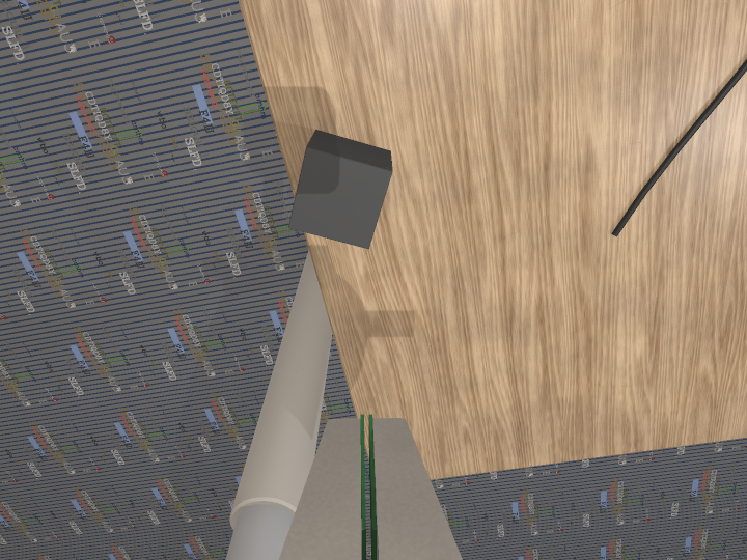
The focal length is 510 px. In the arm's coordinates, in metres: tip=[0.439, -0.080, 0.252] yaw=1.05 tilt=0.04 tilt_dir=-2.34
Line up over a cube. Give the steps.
Cube: at (340, 189)
Where the gripper would land: (375, 128)
Offset right in the image ~ -0.025 m
Offset up in the image ~ -0.031 m
Image right, in the arm's axes = (cos(yaw), sin(yaw)) = (cos(1.05), sin(1.05)) = (0.498, 0.867)
Image up, in the arm's axes = (-sin(yaw), cos(yaw)) = (-0.867, 0.498)
Move = offset right * image right + offset up * image up = -0.025 * (0.498, 0.867) + (-0.031) * (-0.867, 0.498) = (0.014, -0.037) m
Goal = tip + move = (0.439, -0.080) + (0.014, -0.037) = (0.453, -0.117) m
Length of the move = sqrt(0.014**2 + (-0.037)**2) = 0.040 m
Lined up to begin with (within 0.02 m)? 0.040 >= 0.02, so no
